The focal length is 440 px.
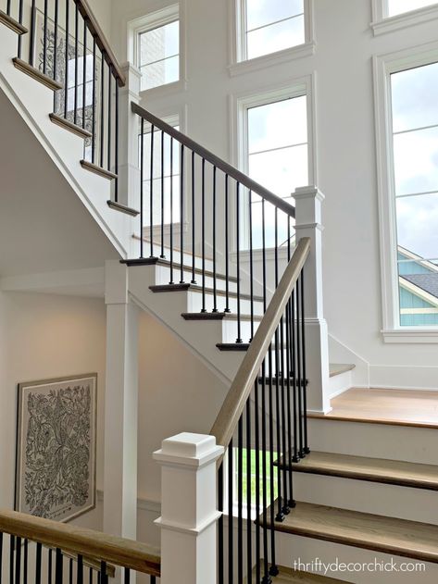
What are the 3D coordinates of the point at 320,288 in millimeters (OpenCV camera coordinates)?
(593, -22, 2545)

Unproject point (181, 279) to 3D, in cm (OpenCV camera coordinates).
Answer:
(-23, -8, 272)

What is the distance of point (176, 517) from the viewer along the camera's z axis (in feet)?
3.91

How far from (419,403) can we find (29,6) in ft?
16.2

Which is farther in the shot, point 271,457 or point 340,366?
point 340,366

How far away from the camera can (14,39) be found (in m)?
2.06

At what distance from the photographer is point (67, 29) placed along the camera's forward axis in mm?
2434

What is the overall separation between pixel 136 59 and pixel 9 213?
3320 millimetres

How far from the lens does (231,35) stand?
446 centimetres

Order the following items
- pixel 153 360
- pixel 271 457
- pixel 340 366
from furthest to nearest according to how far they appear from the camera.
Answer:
pixel 153 360, pixel 340 366, pixel 271 457

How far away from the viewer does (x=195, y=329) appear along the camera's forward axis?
8.59 ft

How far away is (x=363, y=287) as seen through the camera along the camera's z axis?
3.65 metres

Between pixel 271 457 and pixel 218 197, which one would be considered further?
pixel 218 197

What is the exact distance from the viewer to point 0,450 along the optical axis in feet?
11.4

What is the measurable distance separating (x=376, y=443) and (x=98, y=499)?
3151mm

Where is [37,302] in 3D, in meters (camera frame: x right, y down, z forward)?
(-1.59, 0.09, 3.84)

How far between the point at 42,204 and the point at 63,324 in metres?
1.69

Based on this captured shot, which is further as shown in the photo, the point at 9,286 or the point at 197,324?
the point at 9,286

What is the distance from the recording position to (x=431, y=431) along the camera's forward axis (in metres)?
2.08

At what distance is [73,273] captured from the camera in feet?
10.5

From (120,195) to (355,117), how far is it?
2.21 meters

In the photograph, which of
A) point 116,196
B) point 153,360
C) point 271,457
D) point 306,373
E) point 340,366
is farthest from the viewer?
point 153,360

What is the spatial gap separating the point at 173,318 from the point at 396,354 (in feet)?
6.21
